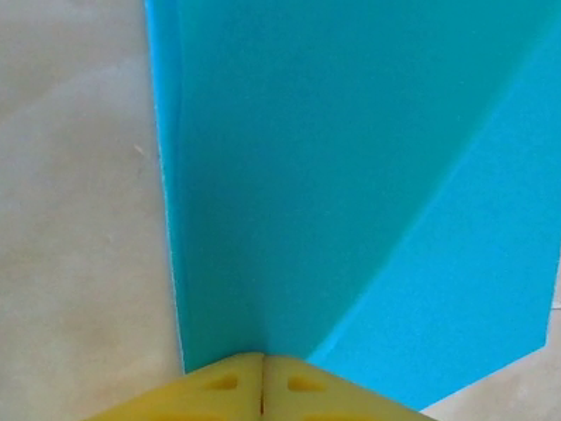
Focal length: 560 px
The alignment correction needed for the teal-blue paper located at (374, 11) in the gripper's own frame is 0.7 in right and 2.3 in up.
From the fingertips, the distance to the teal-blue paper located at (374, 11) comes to 2.5 in.
